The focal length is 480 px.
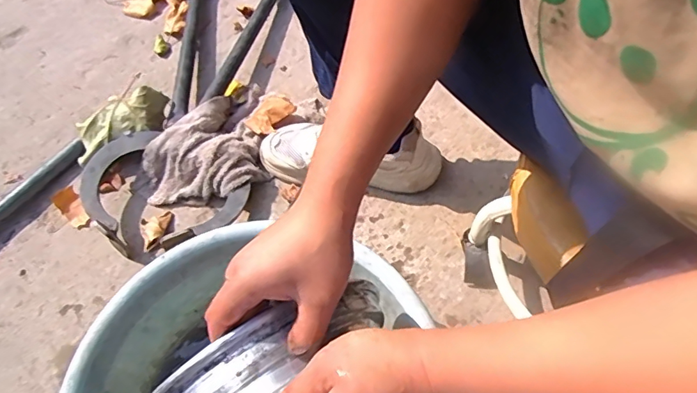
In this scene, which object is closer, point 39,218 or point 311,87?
point 39,218

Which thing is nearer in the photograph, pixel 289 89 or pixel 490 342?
pixel 490 342

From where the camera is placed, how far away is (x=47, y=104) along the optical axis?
82.3cm

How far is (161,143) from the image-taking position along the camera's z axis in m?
0.700

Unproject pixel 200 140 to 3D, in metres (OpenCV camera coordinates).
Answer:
(-0.218, -0.082, 0.709)

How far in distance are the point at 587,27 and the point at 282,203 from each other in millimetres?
539

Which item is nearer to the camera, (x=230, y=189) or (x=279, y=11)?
(x=230, y=189)

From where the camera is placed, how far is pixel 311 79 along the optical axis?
0.845 metres

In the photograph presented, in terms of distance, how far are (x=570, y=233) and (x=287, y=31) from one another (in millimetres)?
659

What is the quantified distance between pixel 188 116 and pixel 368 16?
1.543ft

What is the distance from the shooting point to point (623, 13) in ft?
0.657

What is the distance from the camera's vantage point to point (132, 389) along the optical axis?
0.521 m

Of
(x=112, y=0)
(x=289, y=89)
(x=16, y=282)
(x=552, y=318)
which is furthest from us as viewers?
(x=112, y=0)

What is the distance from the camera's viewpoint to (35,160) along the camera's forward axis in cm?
77.1

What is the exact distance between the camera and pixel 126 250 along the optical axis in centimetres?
67.3

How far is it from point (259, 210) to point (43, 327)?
0.315 metres

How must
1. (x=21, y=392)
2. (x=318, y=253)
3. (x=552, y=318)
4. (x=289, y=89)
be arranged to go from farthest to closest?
(x=289, y=89) → (x=21, y=392) → (x=318, y=253) → (x=552, y=318)

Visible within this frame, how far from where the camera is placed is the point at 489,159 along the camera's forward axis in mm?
754

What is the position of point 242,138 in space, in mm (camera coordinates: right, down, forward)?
(-163, -89, 739)

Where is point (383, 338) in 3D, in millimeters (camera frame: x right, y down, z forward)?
(22, 89, 300)

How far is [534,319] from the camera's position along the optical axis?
276 millimetres

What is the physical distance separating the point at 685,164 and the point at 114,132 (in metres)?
0.711

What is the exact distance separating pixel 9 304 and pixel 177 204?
247 millimetres
